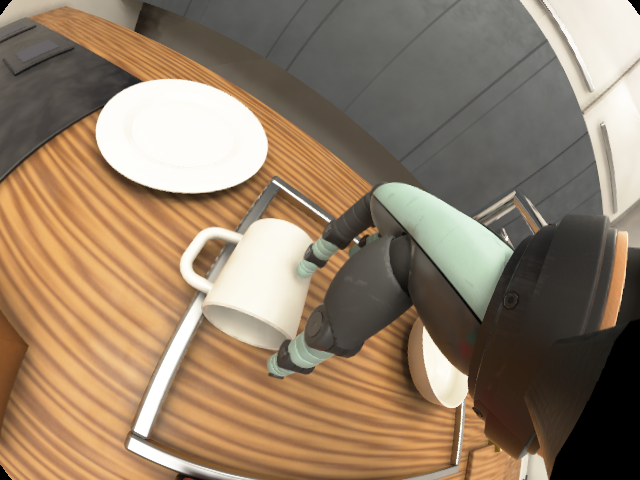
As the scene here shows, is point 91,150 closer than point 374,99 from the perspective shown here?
Yes

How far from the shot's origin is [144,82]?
24.0cm

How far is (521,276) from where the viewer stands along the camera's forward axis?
0.115ft

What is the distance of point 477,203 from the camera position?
0.724 meters

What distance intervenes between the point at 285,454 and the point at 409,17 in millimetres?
862

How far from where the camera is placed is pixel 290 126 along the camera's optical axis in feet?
1.449

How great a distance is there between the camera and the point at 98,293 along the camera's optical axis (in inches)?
5.33

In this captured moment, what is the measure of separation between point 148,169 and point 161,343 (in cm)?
17.9

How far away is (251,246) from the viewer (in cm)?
18.4

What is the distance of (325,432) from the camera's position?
0.193 meters

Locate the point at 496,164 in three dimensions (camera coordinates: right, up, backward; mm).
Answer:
(587, 251, -602)

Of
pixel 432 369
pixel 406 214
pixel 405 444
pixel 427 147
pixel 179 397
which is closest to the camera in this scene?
pixel 406 214

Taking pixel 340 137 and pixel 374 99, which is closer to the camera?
pixel 374 99

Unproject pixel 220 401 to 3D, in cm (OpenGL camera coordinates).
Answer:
(-8.7, -14.1, -15.9)

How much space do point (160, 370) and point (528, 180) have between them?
1027mm

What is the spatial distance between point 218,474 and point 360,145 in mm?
1146

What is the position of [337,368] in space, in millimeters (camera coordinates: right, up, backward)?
(20, -149, -245)

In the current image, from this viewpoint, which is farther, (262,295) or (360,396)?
(360,396)

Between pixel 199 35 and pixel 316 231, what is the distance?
1.205 meters

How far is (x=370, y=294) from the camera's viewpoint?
0.076 meters

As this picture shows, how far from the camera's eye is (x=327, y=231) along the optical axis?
0.156 m

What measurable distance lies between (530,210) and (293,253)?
0.885 feet

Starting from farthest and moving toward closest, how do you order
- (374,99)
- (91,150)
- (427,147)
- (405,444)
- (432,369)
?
1. (427,147)
2. (374,99)
3. (432,369)
4. (405,444)
5. (91,150)
